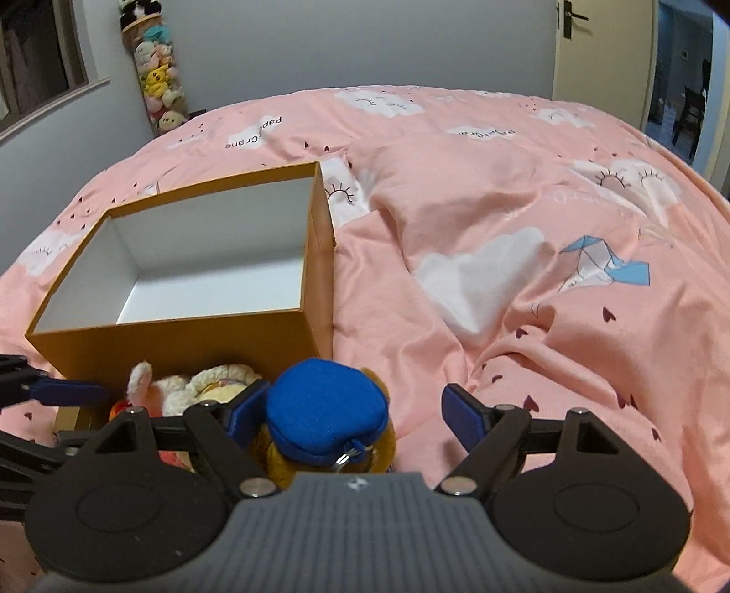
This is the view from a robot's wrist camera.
[request] Depth estimate for the spot at <539, 50>, please.
A: 371 millimeters
B: 710 millimeters
C: 1360 millimeters
[reply] C
[request] Depth estimate for the spot at <392, 298>, please.
A: 339 millimeters
B: 194 millimeters
C: 593 millimeters
[reply] A
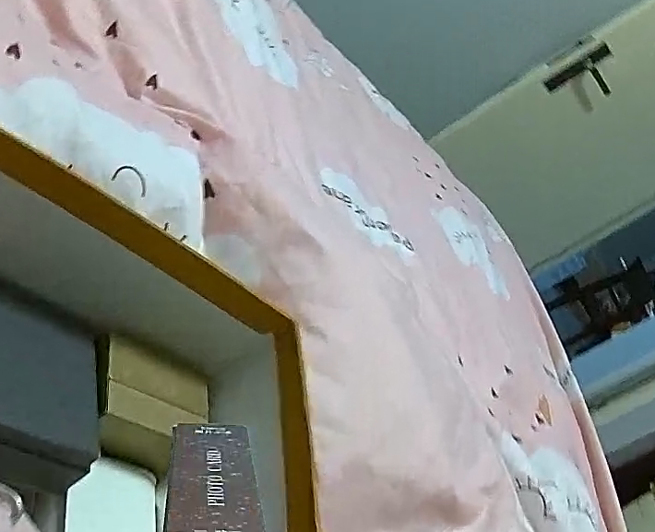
[request] Depth estimate for the spot at <251, 1>, please.
A: 449 millimeters
B: 848 millimeters
[reply] B
[request] Depth estimate for the spot at <415, 13>, please.
A: 2041 millimeters
B: 1359 millimeters
[reply] A
